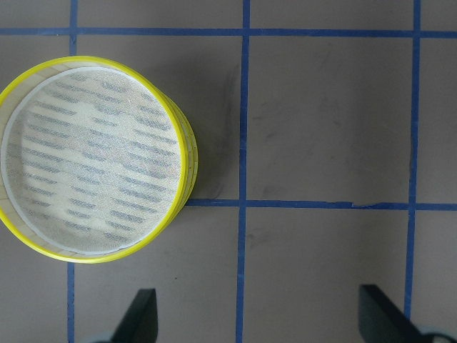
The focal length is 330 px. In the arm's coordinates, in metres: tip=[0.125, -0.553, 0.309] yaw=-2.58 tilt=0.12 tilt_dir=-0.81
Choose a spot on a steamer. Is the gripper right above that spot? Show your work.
Steamer: pixel (88, 161)
Where the gripper would land: (244, 217)
Gap right in the image ≈ -0.179 m
Gap up in the image ≈ 0.078 m
Image right, in the arm's axes = (cos(yaw), sin(yaw)) = (cos(-2.58), sin(-2.58)) = (-0.846, -0.533)
Image up, in the arm's axes = (-sin(yaw), cos(yaw)) = (0.533, -0.846)
Move = gap right × image right + gap up × image up = -0.179 × (-0.846, -0.533) + 0.078 × (0.533, -0.846) = (0.193, 0.029) m
Goal = tip + move = (0.125, -0.553) + (0.193, 0.029) = (0.318, -0.524) m
Distance to move = √(0.193² + 0.029²) = 0.195 m
Lined up (within 0.02 m)? 0.195 ≥ 0.02, so no
